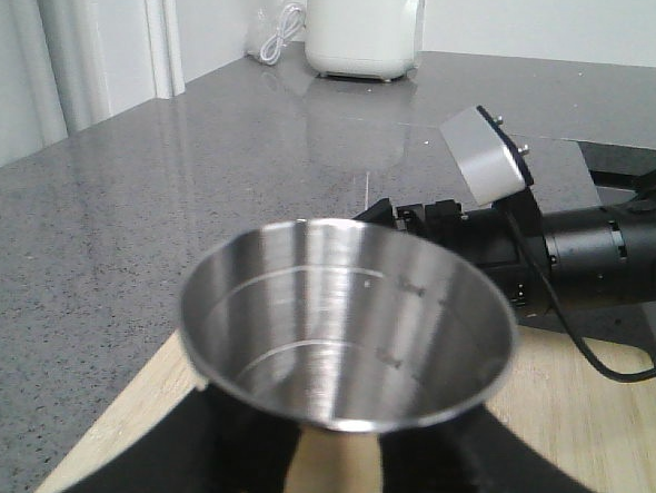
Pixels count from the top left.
Input: Is the surface at [90, 196] nearer to the camera than the surface at [109, 489], or the other way round?
Output: the surface at [109, 489]
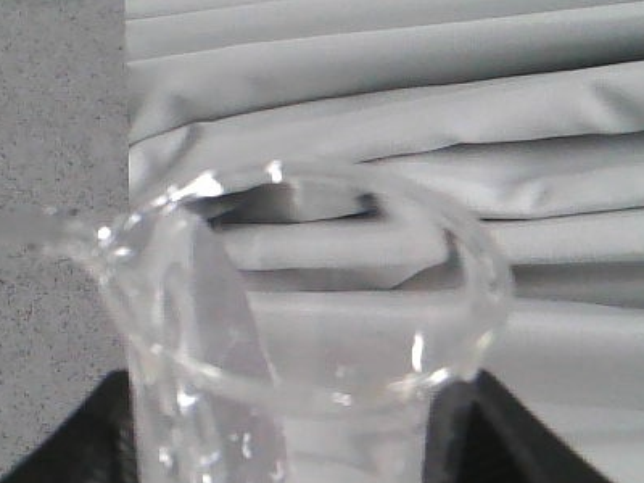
Input: Is the surface at [156, 42] nearer to the camera than the surface at [522, 119], or the other way round?
Output: the surface at [522, 119]
